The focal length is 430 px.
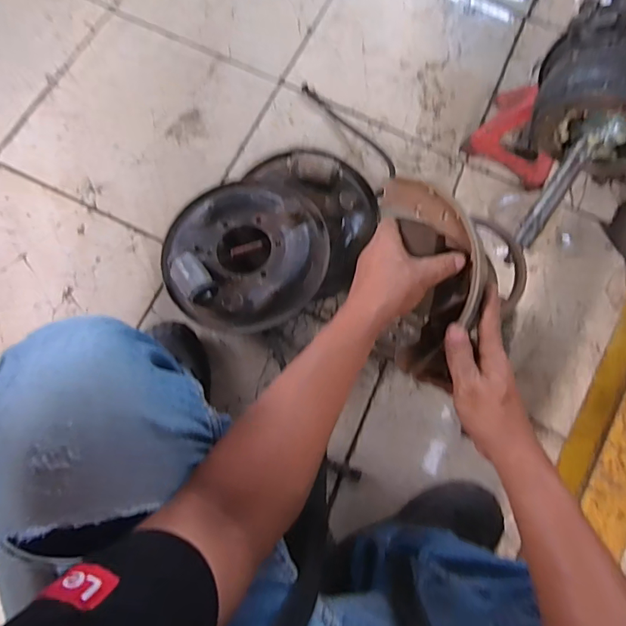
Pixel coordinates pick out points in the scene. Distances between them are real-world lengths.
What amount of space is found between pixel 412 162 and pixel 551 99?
1.106 ft

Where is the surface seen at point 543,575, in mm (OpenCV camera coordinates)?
(171, 192, 359)

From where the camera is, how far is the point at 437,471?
72.6 cm

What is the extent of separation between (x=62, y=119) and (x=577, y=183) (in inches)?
39.81

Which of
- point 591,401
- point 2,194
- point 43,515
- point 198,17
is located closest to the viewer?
point 43,515

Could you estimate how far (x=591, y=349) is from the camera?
797 millimetres

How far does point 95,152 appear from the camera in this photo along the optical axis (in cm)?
77.0

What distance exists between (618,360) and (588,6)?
47.1 cm

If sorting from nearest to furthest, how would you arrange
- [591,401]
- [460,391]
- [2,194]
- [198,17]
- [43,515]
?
[43,515]
[460,391]
[591,401]
[2,194]
[198,17]

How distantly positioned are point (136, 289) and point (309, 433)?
51.4 centimetres

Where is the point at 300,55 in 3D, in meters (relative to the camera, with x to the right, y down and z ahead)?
(-0.028, -0.548, 0.844)

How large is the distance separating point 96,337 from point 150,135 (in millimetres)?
638

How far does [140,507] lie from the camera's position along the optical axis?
303mm

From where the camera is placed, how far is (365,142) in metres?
0.822

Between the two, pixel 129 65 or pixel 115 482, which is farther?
pixel 129 65

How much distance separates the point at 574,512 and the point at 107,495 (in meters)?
0.335

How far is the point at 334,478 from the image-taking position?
0.719 metres

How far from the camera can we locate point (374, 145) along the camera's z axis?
81.8 centimetres

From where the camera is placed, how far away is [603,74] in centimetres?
45.3

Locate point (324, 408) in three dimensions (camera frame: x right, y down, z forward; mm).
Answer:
(8, 74, 365)

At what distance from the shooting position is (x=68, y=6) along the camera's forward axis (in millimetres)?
812

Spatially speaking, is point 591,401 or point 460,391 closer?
point 460,391
